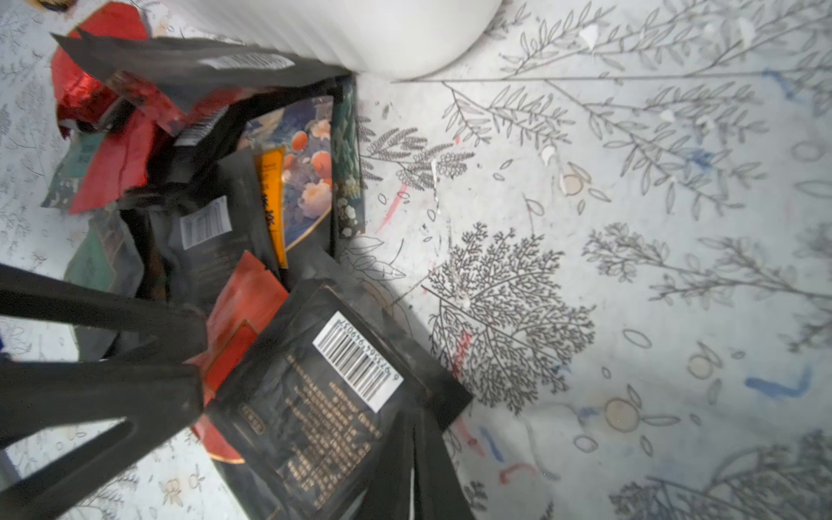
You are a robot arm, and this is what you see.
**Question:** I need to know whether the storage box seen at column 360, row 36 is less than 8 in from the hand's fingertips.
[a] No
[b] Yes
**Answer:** b

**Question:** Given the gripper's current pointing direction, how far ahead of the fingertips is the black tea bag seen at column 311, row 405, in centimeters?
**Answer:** 1.5 cm

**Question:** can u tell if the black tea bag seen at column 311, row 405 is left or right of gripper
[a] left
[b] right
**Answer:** a

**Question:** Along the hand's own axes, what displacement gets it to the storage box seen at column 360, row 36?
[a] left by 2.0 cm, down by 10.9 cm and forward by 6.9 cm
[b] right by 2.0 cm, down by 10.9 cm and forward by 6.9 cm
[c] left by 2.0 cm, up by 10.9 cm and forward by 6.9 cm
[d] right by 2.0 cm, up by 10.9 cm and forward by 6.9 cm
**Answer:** c

